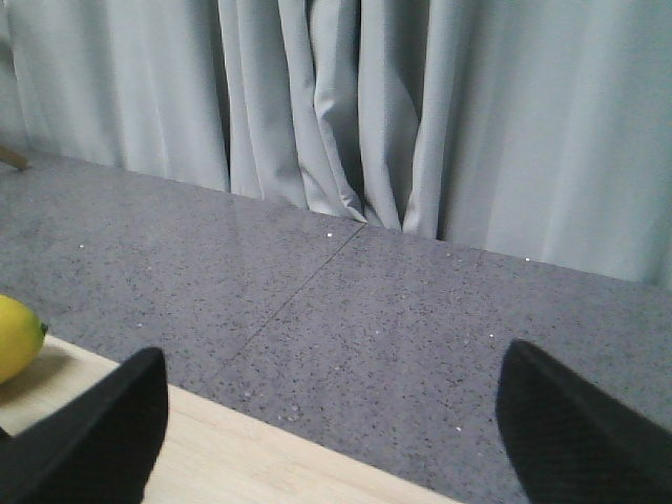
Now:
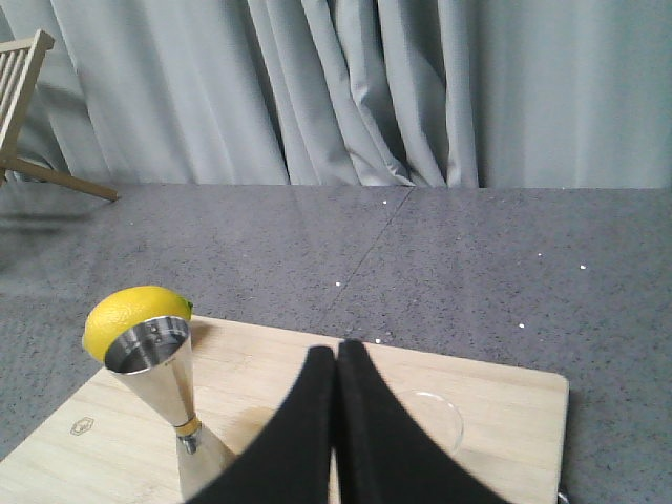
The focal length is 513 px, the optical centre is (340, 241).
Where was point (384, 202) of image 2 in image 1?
[329, 234]
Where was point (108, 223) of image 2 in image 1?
[4, 194]
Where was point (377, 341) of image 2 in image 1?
[278, 418]
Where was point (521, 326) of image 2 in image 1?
[458, 428]
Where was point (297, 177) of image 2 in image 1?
[238, 186]
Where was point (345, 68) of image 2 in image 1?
[312, 74]
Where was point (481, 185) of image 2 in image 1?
[439, 237]
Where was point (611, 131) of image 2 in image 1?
[591, 208]
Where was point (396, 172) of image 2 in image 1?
[349, 203]
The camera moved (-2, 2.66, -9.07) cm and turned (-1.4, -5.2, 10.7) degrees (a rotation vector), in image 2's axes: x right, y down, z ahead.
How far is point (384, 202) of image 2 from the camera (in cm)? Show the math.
Match in image 1: (329, 234)
Lens distortion: small
With the camera's turn undone = (329, 234) rotated by (1.4, 5.2, -10.7) degrees = (373, 219)
Disparity in y = 219 - 202 = 17 px
Pixels from centre = 219 - 241 = -22 px
Depth = (focal length * move down - pixels from centre * move ahead) / disparity = (513 * 2.66 - (-22) * (-9.07)) / 17 = (1364.58 - 199.54) / 17 = 1165.04 / 17 = 68.5 cm
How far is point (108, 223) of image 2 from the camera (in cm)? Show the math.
Match in image 1: (4, 194)
Lens distortion: small
With the camera's turn undone = (4, 194) rotated by (1.4, 5.2, -10.7) degrees = (63, 240)
Disparity in x = 63 - 108 = -45 px
Pixels from centre = 63 - 340 = -277 px
Depth = (focal length * move right - pixels from centre * move ahead) / disparity = (513 * (-2) - (-277) * (-9.07)) / (-45) = (-1026 - 2512.39) / (-45) = -3538.39 / (-45) = 78.6 cm
